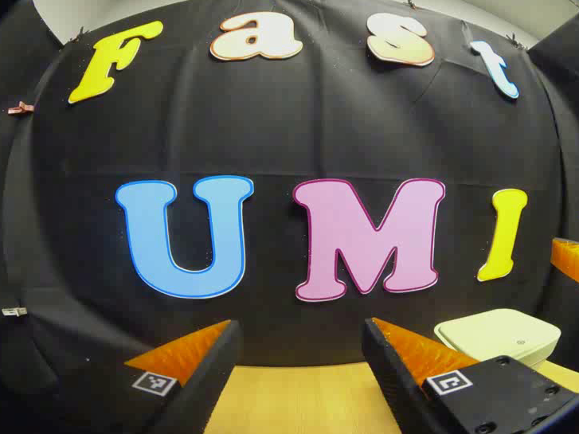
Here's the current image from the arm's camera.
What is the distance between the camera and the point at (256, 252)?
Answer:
Roughly 21 in.
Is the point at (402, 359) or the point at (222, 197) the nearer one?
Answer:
The point at (402, 359).
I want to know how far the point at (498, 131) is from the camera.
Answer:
Roughly 20 in.
